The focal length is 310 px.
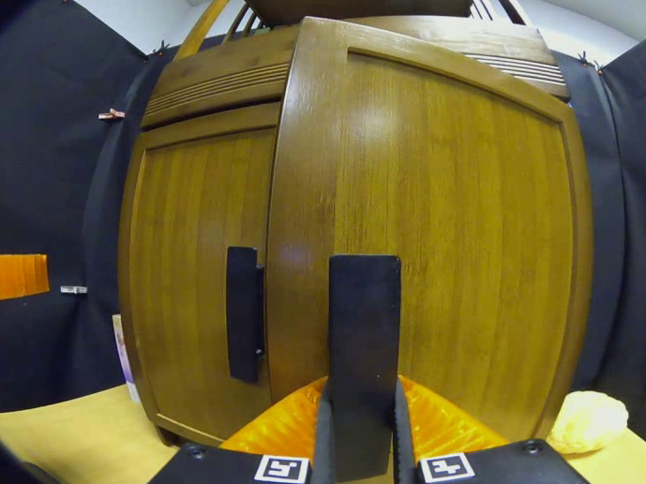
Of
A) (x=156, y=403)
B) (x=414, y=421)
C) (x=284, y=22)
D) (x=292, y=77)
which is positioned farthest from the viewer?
(x=284, y=22)

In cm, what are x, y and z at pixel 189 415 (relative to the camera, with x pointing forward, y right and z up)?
(33.5, -20.2, -27.9)

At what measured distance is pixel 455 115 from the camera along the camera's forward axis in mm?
168

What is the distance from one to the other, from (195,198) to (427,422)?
1.065ft

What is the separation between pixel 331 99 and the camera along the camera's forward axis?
152 mm

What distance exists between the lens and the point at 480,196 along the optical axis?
0.170m

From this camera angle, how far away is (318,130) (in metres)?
0.151

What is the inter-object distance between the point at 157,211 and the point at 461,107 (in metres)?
0.349

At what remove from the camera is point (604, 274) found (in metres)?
0.655

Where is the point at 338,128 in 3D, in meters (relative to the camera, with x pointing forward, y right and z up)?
(0.154, 0.007, 0.070)

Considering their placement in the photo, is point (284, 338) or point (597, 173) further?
point (597, 173)

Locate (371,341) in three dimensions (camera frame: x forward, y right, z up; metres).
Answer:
(0.107, 0.018, -0.043)

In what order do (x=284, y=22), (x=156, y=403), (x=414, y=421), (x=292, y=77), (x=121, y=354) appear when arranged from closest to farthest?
(x=414, y=421)
(x=292, y=77)
(x=156, y=403)
(x=121, y=354)
(x=284, y=22)

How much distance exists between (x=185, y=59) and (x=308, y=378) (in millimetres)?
527

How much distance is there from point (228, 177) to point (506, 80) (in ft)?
0.949

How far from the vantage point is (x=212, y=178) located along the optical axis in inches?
12.45

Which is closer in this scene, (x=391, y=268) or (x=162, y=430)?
(x=391, y=268)

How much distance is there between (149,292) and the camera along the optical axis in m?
0.335

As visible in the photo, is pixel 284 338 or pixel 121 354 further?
pixel 121 354

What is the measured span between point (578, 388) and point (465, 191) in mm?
1144

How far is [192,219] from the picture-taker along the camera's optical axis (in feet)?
1.049

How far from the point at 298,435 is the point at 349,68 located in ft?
0.689

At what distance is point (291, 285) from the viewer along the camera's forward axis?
0.149m
